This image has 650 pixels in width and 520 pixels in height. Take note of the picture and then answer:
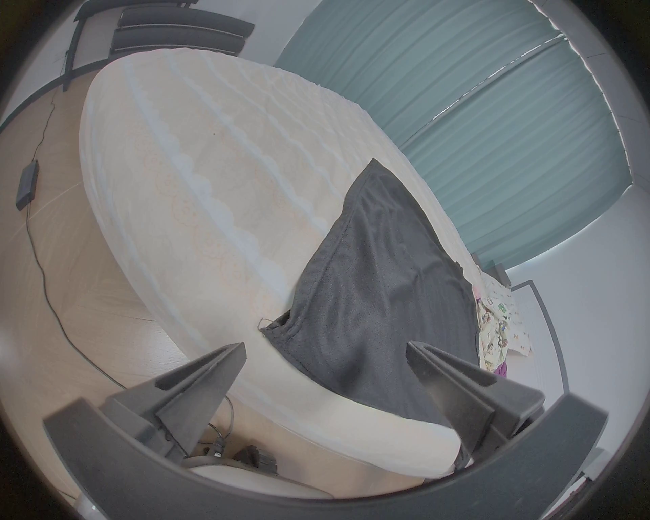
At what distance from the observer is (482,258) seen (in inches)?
57.78

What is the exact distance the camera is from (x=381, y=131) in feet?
3.193

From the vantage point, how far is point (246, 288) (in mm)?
108

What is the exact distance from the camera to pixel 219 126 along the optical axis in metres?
0.142

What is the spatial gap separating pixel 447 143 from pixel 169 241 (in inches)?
70.89

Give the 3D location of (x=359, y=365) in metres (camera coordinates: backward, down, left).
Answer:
(-0.127, 0.084, -0.028)

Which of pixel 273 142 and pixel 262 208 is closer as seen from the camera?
pixel 262 208

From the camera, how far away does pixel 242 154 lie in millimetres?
146

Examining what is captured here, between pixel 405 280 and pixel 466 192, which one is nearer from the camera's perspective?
pixel 405 280

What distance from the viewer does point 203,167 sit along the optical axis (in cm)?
11.6

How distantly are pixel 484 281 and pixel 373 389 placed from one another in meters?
1.535

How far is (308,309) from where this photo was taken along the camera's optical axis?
0.123m

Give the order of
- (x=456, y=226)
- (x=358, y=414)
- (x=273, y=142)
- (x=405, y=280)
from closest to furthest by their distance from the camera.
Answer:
(x=358, y=414) < (x=273, y=142) < (x=405, y=280) < (x=456, y=226)

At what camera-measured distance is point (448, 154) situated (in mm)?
1158

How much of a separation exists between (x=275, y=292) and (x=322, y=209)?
0.362 ft

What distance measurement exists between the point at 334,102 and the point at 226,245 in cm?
75.9

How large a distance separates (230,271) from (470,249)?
2.102 metres

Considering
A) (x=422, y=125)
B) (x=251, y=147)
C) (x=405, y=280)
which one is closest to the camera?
(x=251, y=147)

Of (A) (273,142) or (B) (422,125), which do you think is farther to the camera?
(B) (422,125)

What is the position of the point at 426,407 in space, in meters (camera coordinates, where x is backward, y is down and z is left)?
(-0.156, 0.180, -0.126)

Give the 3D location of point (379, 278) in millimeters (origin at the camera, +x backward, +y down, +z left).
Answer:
(-182, 20, -59)

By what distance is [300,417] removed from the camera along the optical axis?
4.00 inches

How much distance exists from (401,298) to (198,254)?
0.685 feet
